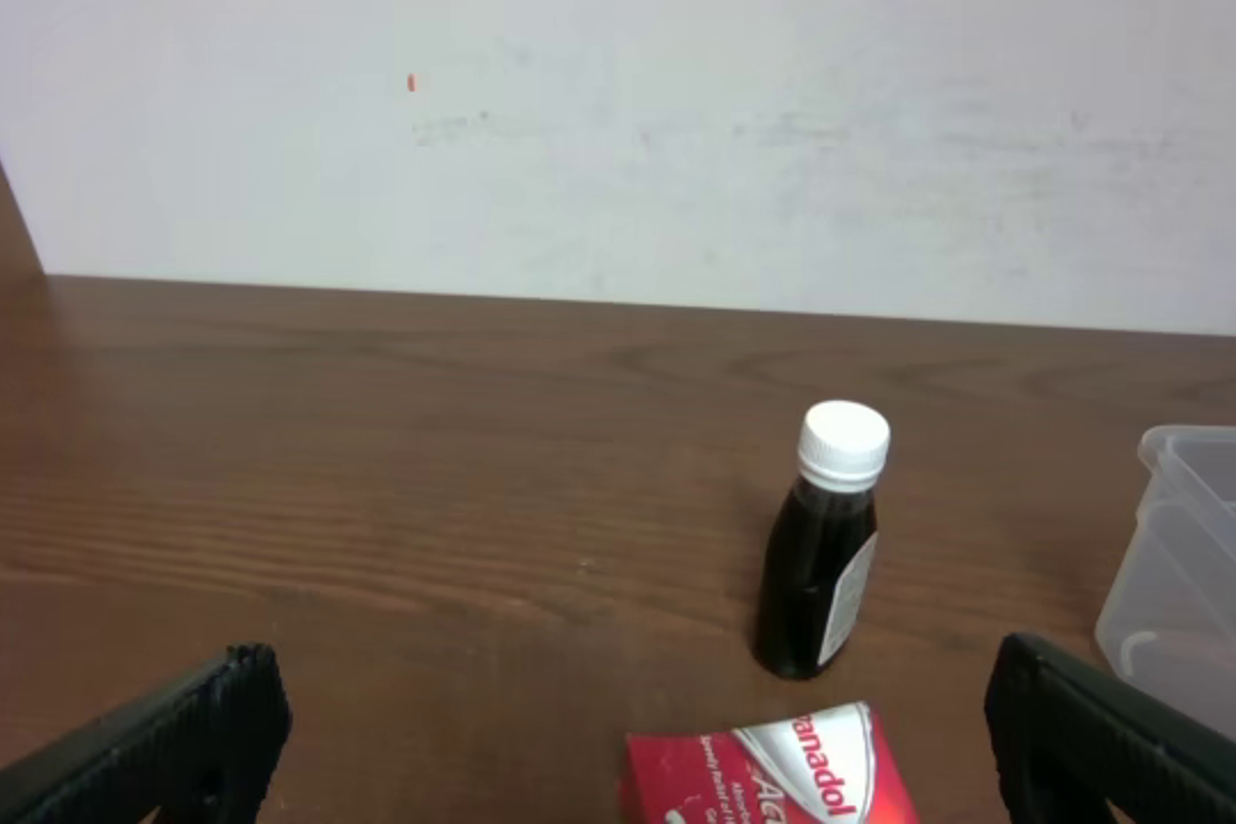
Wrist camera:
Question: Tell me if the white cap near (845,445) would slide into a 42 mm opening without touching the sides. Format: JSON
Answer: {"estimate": true}

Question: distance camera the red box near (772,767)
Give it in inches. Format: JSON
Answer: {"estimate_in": 9.0}

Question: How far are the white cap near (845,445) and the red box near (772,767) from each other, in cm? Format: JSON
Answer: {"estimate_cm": 10.6}

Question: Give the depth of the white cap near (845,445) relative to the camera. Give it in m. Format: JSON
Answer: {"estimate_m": 0.253}

